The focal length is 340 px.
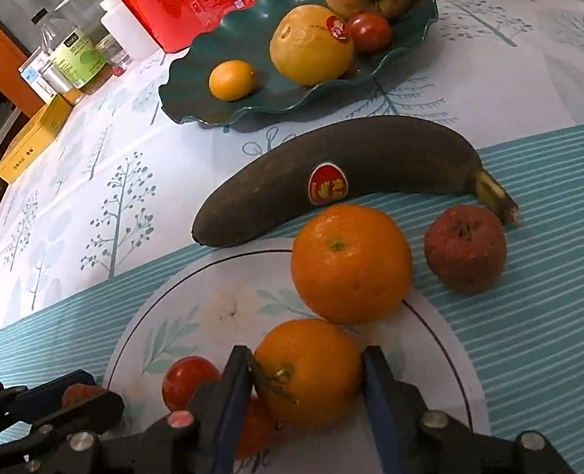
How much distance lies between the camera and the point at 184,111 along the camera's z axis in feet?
0.77

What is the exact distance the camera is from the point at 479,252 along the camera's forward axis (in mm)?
103

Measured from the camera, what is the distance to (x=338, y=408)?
9.9 centimetres

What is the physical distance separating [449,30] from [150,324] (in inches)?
11.72

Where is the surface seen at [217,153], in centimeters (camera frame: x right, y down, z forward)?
(-5.2, -5.8, 22.6)

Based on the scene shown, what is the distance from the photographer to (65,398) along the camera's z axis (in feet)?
0.46

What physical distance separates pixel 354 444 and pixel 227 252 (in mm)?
114

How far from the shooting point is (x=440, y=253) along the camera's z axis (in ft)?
0.36

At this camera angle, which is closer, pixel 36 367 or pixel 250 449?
pixel 250 449

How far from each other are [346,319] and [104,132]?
372 millimetres

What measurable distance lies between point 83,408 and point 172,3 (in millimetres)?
411

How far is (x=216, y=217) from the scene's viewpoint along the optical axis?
6.42 inches

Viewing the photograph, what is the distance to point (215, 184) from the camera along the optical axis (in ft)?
0.69

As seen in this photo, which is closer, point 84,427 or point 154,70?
point 84,427

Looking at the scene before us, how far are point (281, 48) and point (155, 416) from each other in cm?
22.3

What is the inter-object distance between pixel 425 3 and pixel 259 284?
237 millimetres

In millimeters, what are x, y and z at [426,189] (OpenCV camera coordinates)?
(60, -22, 142)

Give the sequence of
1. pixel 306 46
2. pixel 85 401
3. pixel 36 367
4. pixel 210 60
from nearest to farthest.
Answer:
pixel 85 401 < pixel 306 46 < pixel 36 367 < pixel 210 60

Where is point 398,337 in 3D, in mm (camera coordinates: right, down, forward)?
(42, 39, 124)

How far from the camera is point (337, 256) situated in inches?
4.43

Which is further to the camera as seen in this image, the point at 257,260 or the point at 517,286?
the point at 257,260

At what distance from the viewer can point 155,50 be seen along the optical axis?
1.454 ft

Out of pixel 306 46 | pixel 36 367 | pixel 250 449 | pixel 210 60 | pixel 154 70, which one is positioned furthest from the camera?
pixel 154 70
